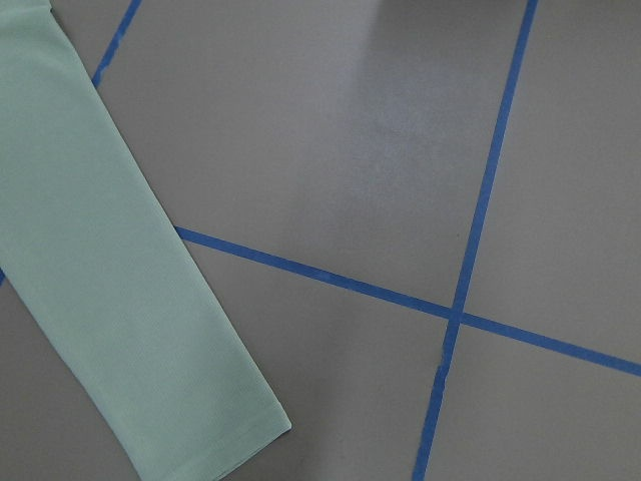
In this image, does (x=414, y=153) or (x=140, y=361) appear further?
(x=414, y=153)

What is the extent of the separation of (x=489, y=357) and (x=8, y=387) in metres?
0.416

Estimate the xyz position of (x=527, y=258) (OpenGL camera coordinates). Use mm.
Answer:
(187, -17, -421)

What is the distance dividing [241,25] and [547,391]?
0.457 m

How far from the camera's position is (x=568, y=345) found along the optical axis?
403mm

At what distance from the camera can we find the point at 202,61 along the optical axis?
47.5 centimetres

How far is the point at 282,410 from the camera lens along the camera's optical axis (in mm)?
391

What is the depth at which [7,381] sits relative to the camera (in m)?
0.398

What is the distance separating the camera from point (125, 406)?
0.393 meters

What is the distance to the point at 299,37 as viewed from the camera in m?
0.481

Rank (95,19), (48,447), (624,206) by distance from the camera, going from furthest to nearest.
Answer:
(95,19) > (624,206) > (48,447)

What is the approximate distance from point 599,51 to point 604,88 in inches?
1.69

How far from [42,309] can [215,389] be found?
173 mm

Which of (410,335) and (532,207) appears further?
(532,207)

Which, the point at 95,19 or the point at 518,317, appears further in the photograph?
the point at 95,19

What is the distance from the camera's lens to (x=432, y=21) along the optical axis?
48.4 centimetres

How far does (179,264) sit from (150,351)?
0.262 feet

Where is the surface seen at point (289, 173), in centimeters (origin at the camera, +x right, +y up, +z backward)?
(-3.0, 6.2, -44.4)

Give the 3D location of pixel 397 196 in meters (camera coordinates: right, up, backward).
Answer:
(0.071, 0.040, -0.437)

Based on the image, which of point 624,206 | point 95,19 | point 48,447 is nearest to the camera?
point 48,447

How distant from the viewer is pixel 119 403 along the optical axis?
0.394 metres

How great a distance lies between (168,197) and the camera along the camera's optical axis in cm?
43.9

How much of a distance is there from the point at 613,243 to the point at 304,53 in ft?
1.143
